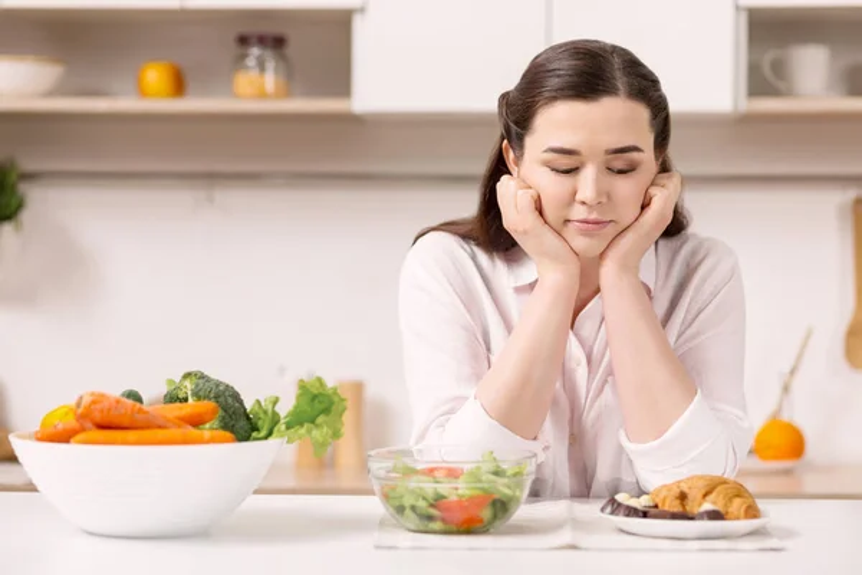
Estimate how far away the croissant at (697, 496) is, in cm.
118.3
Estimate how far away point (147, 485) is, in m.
1.139
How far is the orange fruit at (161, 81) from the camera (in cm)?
269.9
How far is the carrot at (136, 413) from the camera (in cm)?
113.8
